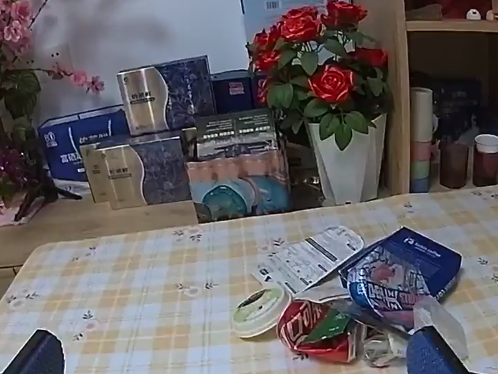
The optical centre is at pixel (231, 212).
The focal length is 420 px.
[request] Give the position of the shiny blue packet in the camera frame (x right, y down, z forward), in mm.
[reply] (213, 73, 489)
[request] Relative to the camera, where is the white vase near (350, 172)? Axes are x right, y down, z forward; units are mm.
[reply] (243, -75, 838)
